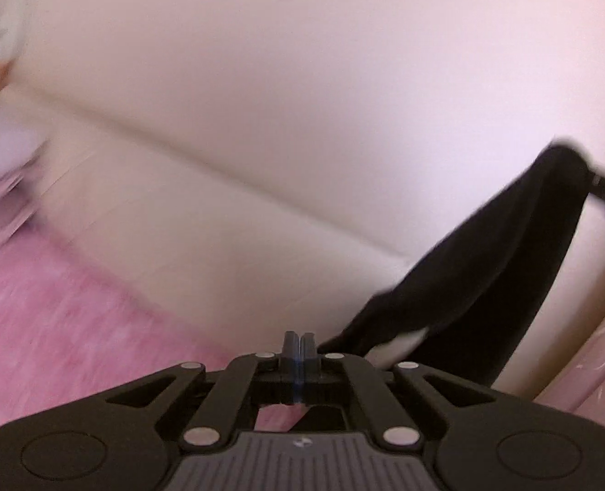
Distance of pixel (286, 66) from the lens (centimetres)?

Approximately 56.8cm.

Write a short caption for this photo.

Gripper near black fabric over pink bedding

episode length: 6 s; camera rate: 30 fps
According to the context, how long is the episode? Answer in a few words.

6 s

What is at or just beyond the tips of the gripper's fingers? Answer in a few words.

A piece of black cloth

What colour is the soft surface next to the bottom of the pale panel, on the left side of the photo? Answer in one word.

Pink

